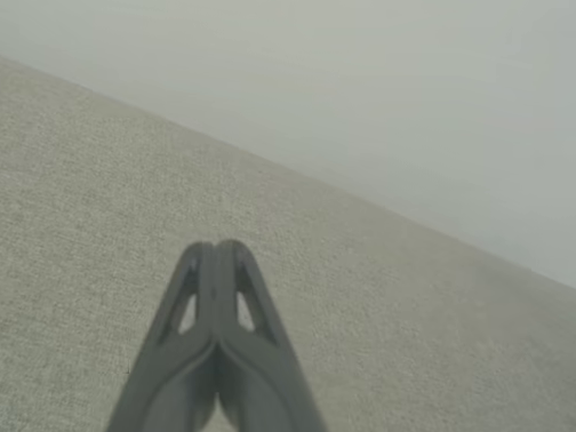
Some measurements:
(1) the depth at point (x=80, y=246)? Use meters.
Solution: 0.272 meters or so.
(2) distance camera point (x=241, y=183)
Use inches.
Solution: Around 16.5 inches.
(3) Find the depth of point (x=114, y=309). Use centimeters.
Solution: 25.2 centimeters or so.
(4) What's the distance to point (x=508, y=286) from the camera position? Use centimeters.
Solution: About 50.5 centimeters.
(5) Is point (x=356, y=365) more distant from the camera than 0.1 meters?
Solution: yes
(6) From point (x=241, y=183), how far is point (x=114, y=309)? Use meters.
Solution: The distance is about 0.185 meters.
